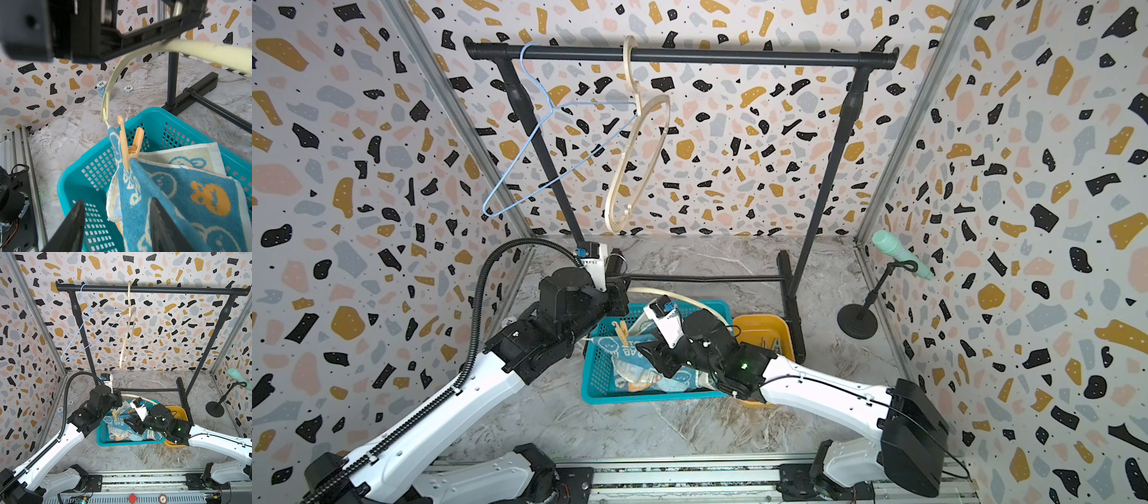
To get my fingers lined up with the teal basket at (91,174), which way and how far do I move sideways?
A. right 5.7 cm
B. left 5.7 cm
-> B. left 5.7 cm
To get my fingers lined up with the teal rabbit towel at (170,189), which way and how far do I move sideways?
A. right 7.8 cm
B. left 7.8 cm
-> A. right 7.8 cm
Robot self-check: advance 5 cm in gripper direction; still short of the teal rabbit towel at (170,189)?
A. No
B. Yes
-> B. Yes
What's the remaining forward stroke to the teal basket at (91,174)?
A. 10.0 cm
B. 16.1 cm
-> B. 16.1 cm
